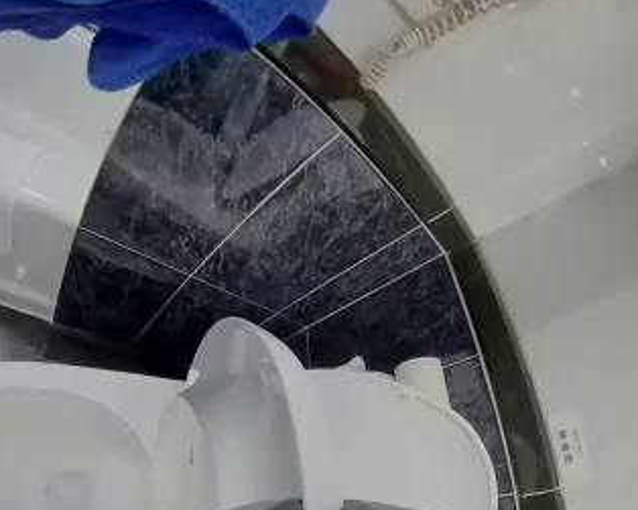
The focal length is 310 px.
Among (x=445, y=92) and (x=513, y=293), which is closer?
(x=445, y=92)

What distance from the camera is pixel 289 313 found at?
758mm

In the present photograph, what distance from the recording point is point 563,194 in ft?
1.64

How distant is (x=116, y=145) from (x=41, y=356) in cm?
63.9

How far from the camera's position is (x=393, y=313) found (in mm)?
642

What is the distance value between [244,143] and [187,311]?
0.46 meters

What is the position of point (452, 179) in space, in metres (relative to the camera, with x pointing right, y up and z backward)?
(0.213, 0.130, -0.492)

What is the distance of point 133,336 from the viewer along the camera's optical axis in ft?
2.55

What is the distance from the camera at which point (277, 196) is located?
0.50m

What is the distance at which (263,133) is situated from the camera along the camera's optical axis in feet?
1.38

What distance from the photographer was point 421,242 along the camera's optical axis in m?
0.60

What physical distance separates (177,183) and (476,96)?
1.443 feet

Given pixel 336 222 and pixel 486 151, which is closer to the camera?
pixel 486 151

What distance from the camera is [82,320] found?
27.14 inches

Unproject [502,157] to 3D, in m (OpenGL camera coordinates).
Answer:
(0.286, 0.168, -0.458)

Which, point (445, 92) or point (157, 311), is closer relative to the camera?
point (445, 92)

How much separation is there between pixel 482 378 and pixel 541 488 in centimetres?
19.7
